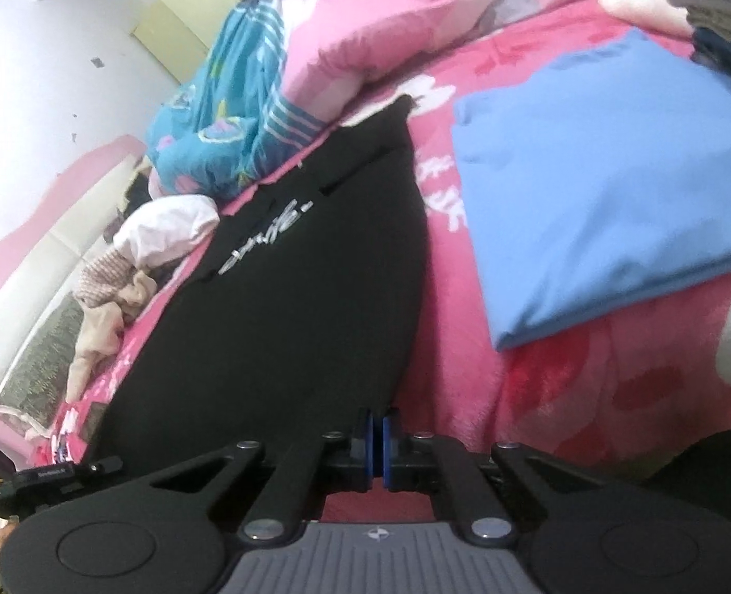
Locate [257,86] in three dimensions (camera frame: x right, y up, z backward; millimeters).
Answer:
(-244, 475, -761)

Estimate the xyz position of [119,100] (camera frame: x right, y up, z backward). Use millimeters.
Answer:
(-1345, 1097, -1613)

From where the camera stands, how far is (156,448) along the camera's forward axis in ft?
1.023

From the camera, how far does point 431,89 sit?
0.508m

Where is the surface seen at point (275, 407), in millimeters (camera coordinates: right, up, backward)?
(-59, -71, -243)

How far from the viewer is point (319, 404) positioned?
0.216m

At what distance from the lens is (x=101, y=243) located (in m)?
1.268

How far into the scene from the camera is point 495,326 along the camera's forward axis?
16.1 cm

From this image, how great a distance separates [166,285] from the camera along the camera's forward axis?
753mm

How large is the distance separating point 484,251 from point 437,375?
0.219 ft

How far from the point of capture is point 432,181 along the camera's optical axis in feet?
0.952

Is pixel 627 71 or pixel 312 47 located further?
pixel 312 47

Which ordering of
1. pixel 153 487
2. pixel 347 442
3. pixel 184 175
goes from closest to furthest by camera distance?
pixel 153 487 → pixel 347 442 → pixel 184 175

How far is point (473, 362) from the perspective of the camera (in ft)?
0.573

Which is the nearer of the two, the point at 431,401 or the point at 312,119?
the point at 431,401

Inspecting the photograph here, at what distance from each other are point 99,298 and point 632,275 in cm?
86.5

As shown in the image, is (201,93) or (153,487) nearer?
(153,487)

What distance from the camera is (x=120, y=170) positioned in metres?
1.451

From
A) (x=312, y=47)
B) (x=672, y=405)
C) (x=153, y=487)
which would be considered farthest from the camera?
(x=312, y=47)

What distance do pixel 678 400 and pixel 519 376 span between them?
0.081 meters

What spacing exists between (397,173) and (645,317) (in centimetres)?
24.4

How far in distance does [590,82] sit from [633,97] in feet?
0.180

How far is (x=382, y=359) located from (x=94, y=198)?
1.657 meters
